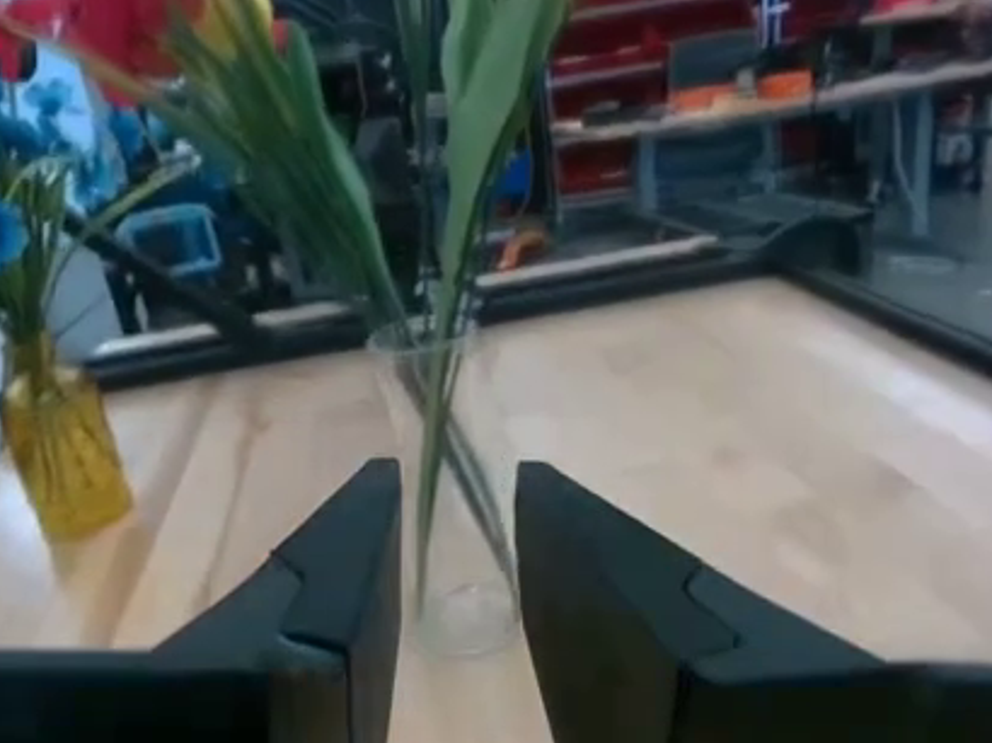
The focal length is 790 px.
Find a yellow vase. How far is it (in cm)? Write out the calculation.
Pixel: (64, 451)
Endpoints: (37, 369), (92, 532)
Apparent size = sqrt((92 - 37)^2 + (532 - 369)^2) = 172 px
Actual size: about 11.1 cm
Distance = focal length * actual size / apparent size = 790 * 11.1 / 172 = 51.0 cm
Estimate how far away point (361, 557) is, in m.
0.074
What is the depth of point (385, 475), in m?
0.099
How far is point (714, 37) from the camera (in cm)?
363.0
